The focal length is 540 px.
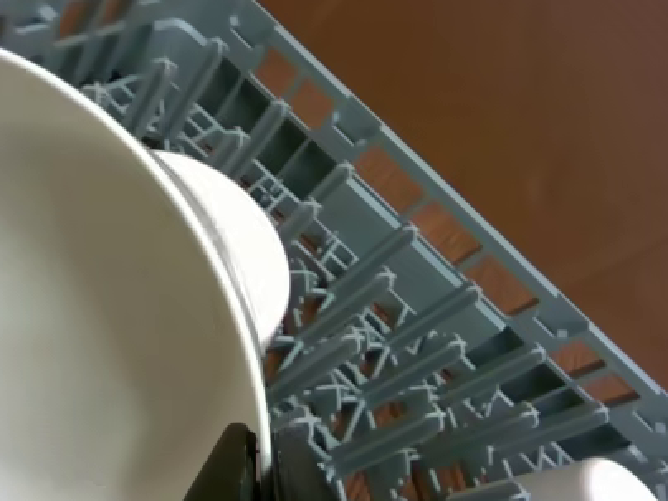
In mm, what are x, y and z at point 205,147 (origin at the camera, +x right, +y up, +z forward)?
(-89, 71, 362)

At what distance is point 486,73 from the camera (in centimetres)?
52.8

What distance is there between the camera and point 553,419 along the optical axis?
36.1cm

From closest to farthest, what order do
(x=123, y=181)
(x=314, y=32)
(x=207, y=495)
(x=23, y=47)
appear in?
(x=207, y=495), (x=123, y=181), (x=23, y=47), (x=314, y=32)

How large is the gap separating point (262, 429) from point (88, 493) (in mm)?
66

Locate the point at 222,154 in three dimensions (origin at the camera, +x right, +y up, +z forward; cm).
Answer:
(-7.4, 6.3, 35.0)

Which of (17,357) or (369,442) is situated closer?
(17,357)

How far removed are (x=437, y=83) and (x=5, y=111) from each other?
1.639ft

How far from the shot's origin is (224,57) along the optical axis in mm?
353

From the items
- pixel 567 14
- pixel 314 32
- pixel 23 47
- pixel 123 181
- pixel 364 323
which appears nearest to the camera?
pixel 123 181

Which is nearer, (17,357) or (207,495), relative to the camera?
(207,495)

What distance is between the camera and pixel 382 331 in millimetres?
369

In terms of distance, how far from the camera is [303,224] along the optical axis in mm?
349

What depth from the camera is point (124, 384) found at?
0.122m

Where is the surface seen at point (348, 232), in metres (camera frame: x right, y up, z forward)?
(0.008, 0.013, 0.381)

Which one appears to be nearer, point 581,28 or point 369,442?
point 369,442

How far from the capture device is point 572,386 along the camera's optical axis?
1.283 ft

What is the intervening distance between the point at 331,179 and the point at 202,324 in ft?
0.875

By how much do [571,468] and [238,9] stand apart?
0.317 m

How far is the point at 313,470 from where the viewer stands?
7.5 cm

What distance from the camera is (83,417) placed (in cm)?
12.2

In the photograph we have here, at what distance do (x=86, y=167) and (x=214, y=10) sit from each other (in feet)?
0.912

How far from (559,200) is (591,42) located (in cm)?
14.3
